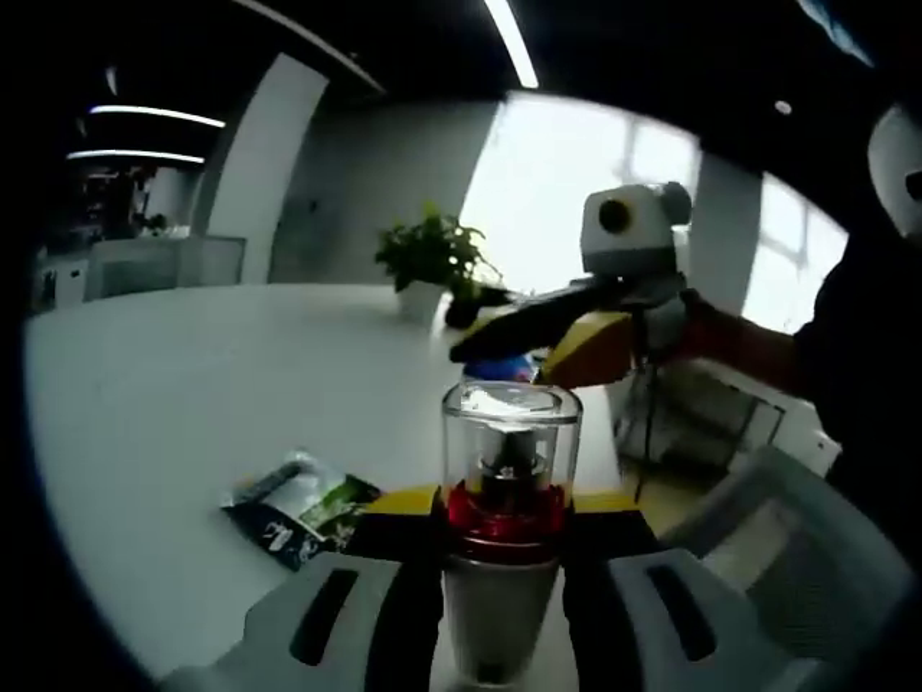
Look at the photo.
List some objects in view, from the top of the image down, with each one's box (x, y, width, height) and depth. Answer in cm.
1. green potted plant: [375, 206, 118, 118], 83.4 cm
2. black snack packet: [222, 450, 160, 121], 18.5 cm

